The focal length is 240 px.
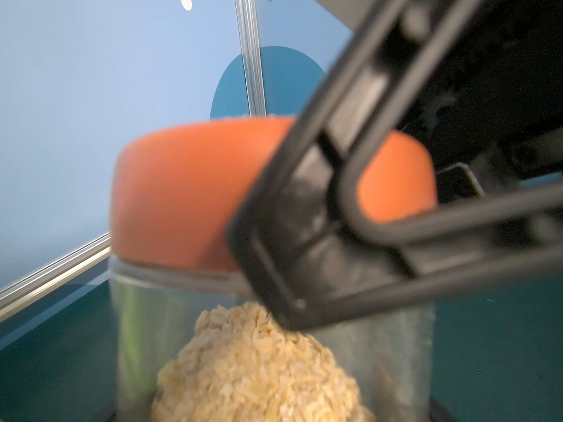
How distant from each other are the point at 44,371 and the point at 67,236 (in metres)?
0.185

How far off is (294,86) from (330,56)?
0.100 meters

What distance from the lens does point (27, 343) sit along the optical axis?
0.300 metres

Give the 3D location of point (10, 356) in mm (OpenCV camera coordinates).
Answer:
(-371, 186, 284)

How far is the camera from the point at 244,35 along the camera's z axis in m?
0.576

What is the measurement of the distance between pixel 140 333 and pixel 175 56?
0.527m

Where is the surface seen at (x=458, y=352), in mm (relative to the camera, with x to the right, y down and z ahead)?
(204, 154, 281)

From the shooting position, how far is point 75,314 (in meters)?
0.337

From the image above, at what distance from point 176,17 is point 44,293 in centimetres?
48.5

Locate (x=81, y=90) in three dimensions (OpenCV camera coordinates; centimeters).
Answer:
(-29.9, -16.7, 34.2)

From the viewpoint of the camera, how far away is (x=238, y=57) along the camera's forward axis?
1.897 feet

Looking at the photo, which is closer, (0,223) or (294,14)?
(0,223)

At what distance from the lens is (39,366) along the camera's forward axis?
274mm

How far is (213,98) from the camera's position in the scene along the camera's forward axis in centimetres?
54.5

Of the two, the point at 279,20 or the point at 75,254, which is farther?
the point at 279,20

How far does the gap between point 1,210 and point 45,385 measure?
8.82 inches

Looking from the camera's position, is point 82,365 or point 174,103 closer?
point 82,365

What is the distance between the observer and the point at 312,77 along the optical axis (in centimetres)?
57.5

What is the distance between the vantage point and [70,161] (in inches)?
13.66

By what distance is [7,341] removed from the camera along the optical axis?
0.304 meters

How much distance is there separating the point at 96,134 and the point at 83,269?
0.682ft

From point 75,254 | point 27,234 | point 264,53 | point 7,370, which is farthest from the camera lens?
point 264,53

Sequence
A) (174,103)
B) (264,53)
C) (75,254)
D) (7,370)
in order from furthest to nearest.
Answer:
(264,53) → (174,103) → (75,254) → (7,370)
